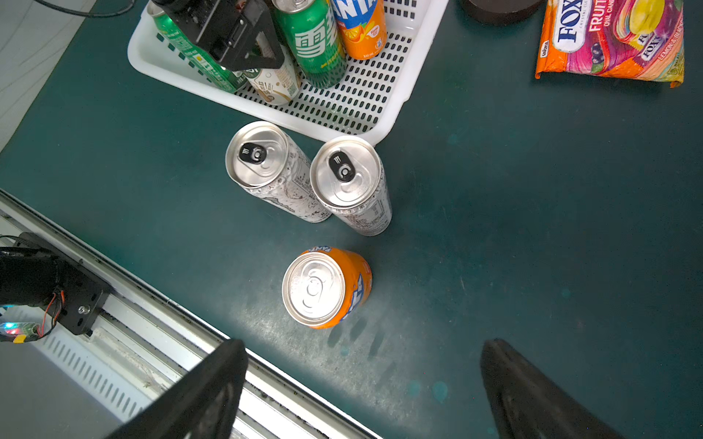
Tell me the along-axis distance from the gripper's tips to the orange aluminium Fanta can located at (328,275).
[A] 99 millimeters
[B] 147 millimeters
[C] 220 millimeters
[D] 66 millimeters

[A] 99 millimeters

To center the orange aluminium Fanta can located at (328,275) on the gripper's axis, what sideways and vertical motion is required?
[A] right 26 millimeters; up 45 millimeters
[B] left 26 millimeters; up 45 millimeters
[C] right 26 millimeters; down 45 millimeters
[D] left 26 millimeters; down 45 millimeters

[D] left 26 millimeters; down 45 millimeters

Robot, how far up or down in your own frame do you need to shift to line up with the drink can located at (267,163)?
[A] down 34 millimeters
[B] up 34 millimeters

[B] up 34 millimeters

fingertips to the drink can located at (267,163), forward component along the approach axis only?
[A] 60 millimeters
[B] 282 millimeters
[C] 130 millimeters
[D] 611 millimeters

[C] 130 millimeters

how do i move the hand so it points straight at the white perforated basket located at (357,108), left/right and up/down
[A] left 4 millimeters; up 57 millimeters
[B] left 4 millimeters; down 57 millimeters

[A] left 4 millimeters; up 57 millimeters

